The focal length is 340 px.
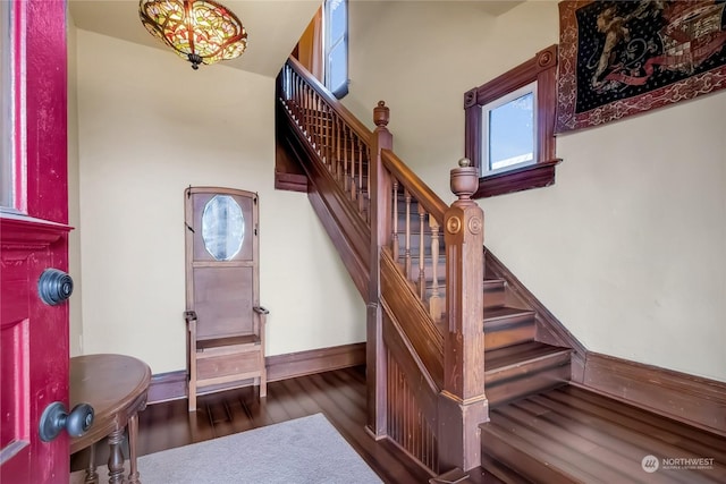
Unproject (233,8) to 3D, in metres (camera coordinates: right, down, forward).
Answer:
(-0.84, -1.50, 2.18)

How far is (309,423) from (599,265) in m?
2.14

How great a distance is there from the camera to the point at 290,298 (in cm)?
333

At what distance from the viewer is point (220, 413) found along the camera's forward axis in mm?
2566

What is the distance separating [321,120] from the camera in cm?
308

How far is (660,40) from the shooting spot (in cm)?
175

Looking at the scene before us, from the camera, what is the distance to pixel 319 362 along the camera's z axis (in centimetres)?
341

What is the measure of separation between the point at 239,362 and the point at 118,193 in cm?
164

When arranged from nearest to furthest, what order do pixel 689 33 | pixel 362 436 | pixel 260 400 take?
pixel 689 33
pixel 362 436
pixel 260 400

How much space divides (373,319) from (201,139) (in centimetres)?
219

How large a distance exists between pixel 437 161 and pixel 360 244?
1.30 meters

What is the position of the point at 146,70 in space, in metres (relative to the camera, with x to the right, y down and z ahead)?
(-1.76, -1.40, 2.77)

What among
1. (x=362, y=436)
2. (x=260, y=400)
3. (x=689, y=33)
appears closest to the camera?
(x=689, y=33)

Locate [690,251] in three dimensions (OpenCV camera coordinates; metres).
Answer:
(1.61, 0.04, 1.67)

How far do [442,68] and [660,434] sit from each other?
3.00m

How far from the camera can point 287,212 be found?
10.9 feet

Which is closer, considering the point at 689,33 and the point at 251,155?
the point at 689,33

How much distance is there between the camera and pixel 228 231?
3.05 m

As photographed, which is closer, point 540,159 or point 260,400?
point 540,159

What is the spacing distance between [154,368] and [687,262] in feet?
11.8

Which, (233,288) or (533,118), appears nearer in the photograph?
(533,118)

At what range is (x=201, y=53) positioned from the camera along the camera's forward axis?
6.70ft

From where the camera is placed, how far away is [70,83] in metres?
2.36
